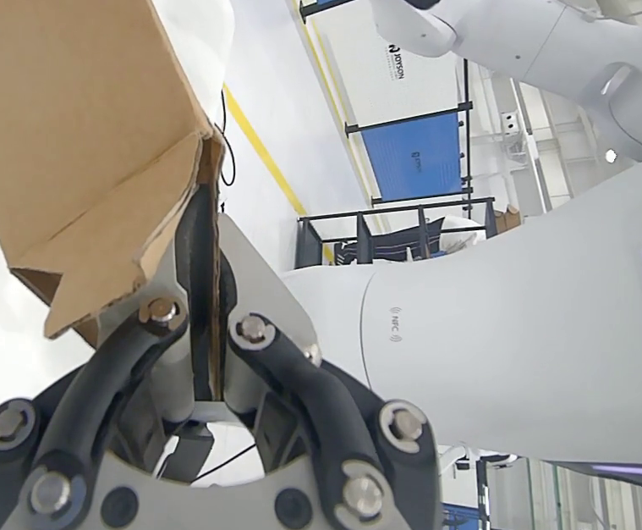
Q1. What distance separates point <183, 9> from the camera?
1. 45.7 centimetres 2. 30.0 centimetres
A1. 1

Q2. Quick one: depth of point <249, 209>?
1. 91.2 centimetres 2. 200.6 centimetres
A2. 2

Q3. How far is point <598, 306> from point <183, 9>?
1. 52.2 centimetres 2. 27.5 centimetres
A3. 1

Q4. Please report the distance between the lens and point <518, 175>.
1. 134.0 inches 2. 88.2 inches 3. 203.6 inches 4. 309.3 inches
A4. 3

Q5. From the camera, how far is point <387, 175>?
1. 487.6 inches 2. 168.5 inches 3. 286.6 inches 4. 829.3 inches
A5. 2

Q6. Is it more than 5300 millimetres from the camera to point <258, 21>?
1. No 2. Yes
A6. 1

